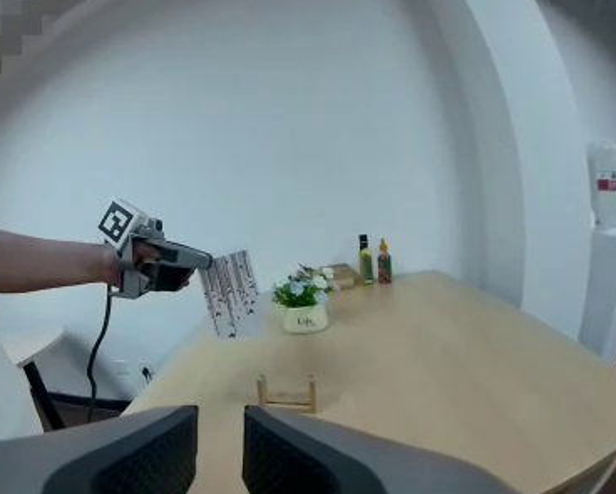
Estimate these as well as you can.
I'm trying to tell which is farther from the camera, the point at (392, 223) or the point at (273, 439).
The point at (392, 223) sits farther back.
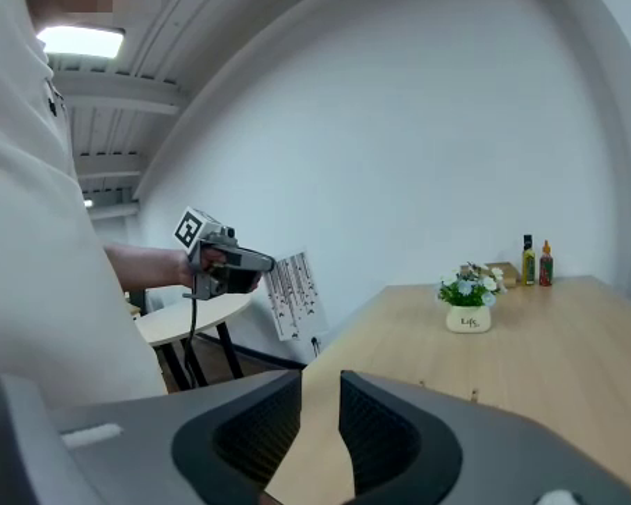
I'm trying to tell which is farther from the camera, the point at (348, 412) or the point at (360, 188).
The point at (360, 188) sits farther back.
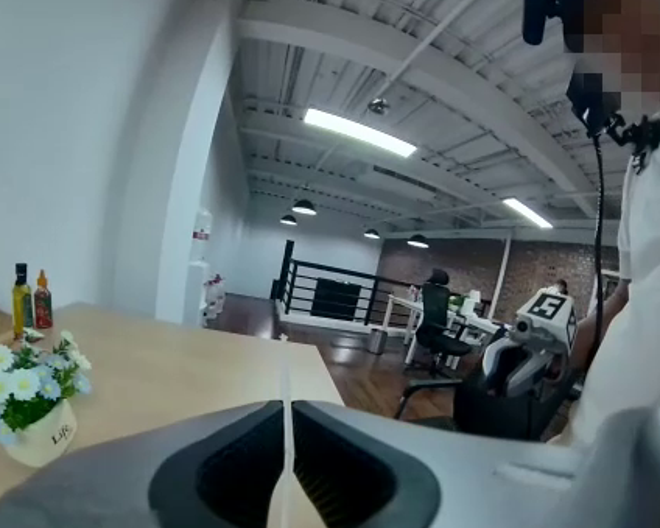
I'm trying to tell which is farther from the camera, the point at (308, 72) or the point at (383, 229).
The point at (383, 229) sits farther back.
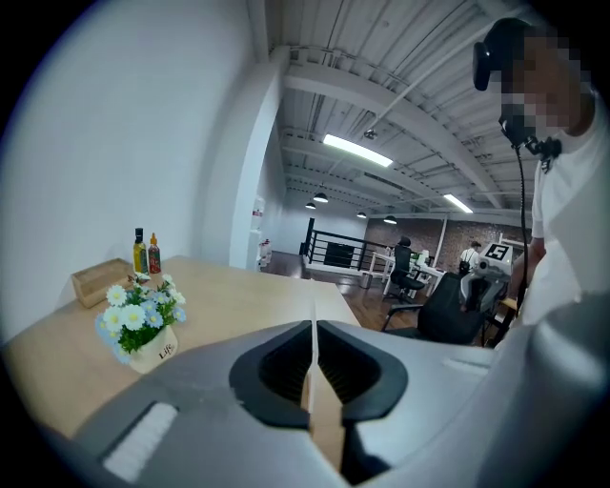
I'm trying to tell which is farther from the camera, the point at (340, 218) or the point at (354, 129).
The point at (340, 218) sits farther back.
